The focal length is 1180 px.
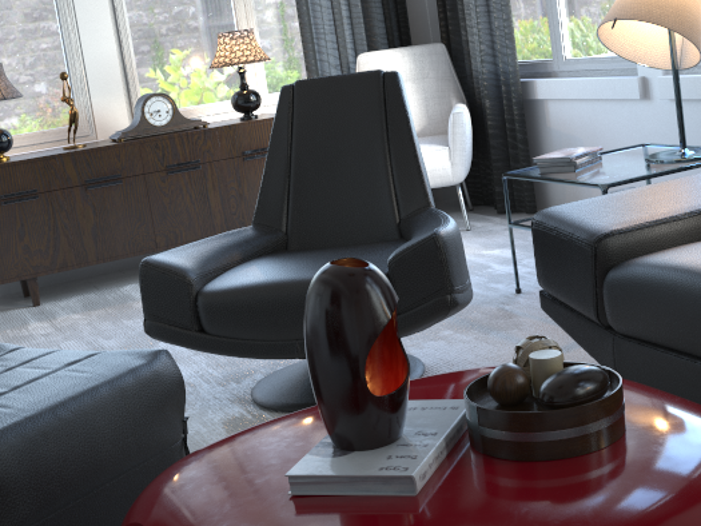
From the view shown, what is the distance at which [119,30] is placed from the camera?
5.38 metres

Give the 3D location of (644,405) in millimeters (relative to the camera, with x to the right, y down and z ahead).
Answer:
(471, 228, 1892)

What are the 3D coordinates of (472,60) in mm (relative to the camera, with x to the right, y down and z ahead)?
(577, -961, 5556)

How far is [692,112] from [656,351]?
1.94 m

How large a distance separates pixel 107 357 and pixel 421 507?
1.01m

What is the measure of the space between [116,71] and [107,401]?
11.2ft

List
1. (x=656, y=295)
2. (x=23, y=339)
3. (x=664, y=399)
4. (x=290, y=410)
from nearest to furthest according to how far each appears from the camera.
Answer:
(x=664, y=399) → (x=656, y=295) → (x=290, y=410) → (x=23, y=339)

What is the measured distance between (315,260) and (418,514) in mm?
1538

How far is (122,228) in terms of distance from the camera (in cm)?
502

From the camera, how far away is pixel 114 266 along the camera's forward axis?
552 centimetres

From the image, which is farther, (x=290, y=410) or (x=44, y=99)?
(x=44, y=99)

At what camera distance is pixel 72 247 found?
16.2 ft

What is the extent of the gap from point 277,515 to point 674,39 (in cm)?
238

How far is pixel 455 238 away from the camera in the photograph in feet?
9.56

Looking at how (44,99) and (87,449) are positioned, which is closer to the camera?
(87,449)

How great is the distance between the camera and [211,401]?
328 centimetres

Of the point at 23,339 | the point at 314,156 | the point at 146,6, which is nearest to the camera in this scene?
the point at 314,156

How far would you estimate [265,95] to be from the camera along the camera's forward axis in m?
5.69

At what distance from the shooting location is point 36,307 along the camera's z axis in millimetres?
4931

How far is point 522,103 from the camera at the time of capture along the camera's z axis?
5.23 m

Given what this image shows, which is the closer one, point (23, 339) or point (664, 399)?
point (664, 399)

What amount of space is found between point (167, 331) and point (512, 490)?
5.16ft

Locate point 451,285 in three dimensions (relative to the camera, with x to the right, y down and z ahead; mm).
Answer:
(244, 52, 2835)
